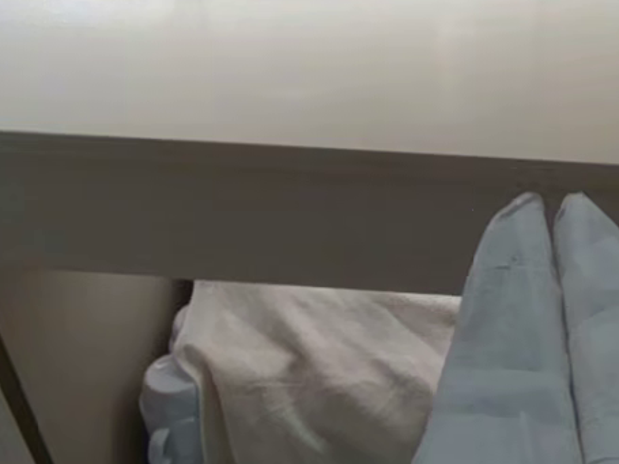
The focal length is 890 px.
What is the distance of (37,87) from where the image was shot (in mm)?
584

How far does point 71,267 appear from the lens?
0.596 meters

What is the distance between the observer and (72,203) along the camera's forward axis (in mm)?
561

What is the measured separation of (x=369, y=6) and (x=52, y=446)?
1.383ft

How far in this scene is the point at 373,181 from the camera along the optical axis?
1.632 feet

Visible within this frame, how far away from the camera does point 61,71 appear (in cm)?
60.1

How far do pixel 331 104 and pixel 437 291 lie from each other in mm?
129

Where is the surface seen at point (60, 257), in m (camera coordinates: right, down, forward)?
(-0.151, 0.017, 0.592)

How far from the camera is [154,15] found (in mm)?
672

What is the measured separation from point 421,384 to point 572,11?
0.350 meters

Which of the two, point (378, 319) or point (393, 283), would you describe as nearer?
point (393, 283)

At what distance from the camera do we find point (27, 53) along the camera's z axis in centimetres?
62.9

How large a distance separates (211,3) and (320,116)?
206 mm

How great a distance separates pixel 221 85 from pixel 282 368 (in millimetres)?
332

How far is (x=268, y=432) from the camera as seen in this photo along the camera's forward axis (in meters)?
0.816

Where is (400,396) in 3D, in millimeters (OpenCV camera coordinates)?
(85, 149, 792)

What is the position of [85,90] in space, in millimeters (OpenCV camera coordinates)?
(-131, -85, 575)

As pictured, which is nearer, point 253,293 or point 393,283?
point 393,283

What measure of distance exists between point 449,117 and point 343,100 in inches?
2.67

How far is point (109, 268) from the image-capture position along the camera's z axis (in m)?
0.588
